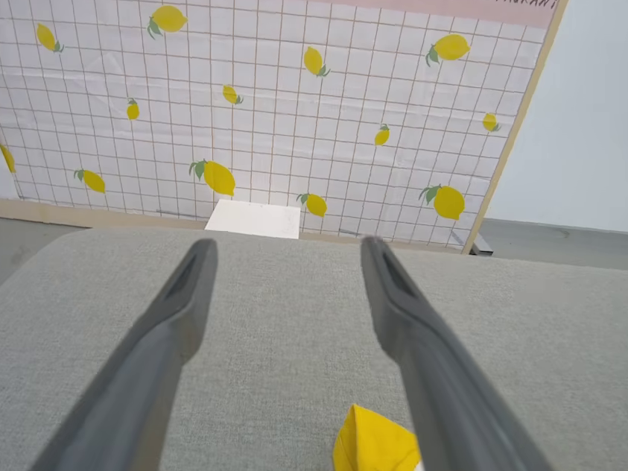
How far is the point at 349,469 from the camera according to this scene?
0.21 m

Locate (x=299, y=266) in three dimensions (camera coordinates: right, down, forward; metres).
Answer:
(-0.016, 0.033, 0.397)

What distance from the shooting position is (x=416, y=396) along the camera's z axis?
0.07m

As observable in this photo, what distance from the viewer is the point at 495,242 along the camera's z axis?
4.049 ft

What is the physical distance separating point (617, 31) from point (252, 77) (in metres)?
0.92

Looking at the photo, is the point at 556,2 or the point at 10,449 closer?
the point at 10,449

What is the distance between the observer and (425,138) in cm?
86.5

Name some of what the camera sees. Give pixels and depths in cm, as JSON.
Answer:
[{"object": "garment", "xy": [376, 453], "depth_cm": 20.6}, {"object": "lemon-patterned wall panel", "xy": [246, 103], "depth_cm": 80.3}]

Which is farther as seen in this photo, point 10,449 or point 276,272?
point 276,272

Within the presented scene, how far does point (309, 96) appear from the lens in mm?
803

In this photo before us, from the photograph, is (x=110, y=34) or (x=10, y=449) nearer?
(x=10, y=449)

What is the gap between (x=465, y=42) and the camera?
2.496 ft

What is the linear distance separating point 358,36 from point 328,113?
0.17m

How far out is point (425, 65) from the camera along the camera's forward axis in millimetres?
781

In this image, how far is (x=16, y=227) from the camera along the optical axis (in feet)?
3.16

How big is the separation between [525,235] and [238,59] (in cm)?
105.1

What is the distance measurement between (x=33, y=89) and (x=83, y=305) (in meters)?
0.76

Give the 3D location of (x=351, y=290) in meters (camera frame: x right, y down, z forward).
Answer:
(0.037, 0.054, 0.368)
